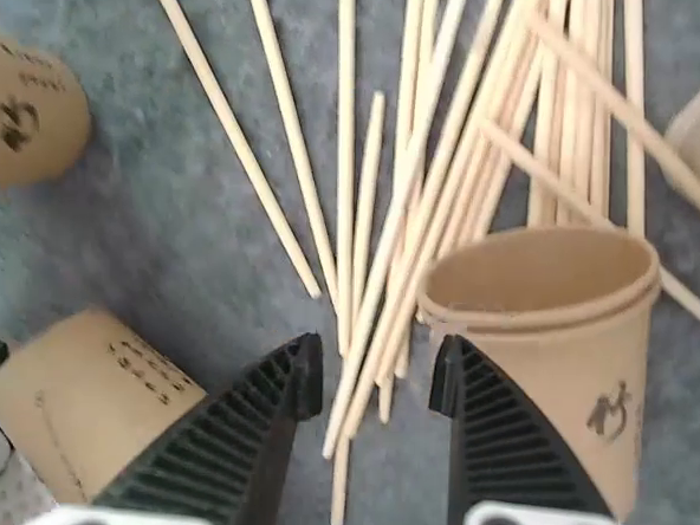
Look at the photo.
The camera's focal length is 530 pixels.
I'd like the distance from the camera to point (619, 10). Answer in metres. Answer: 0.19
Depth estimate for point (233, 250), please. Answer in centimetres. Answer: 22
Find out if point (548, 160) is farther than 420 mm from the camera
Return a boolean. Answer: False
